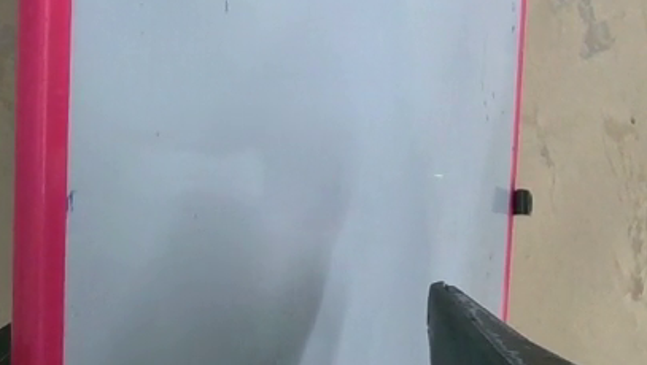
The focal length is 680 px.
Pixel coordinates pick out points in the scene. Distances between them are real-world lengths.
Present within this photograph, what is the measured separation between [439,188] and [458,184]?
0.02 meters

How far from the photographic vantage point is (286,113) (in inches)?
5.65

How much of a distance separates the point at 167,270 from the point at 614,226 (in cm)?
39.6

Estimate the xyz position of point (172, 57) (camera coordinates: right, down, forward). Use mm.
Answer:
(-25, -20, 111)

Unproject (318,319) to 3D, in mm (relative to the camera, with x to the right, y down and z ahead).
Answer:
(-1, 32, 161)

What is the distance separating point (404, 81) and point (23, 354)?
13.8 centimetres

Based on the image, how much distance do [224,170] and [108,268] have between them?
32 mm

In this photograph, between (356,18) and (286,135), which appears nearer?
(286,135)

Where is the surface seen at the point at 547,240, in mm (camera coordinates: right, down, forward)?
(135, 35, 415)

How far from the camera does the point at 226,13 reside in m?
0.12

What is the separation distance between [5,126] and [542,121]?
0.29 meters

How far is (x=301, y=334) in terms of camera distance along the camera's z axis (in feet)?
0.51

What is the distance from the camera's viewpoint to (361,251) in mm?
179

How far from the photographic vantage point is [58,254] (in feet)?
0.30

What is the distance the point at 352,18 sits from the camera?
170 millimetres

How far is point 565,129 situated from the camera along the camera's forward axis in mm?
417

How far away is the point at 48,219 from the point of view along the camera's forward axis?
0.294 ft

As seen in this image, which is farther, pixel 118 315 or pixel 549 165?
pixel 549 165

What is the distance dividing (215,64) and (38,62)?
0.125 feet

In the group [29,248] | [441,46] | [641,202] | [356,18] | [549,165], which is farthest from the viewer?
[641,202]

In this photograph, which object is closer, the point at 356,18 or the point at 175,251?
the point at 175,251

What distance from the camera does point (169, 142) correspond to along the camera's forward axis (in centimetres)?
11.2

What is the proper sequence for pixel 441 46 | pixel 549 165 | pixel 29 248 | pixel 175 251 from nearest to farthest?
1. pixel 29 248
2. pixel 175 251
3. pixel 441 46
4. pixel 549 165
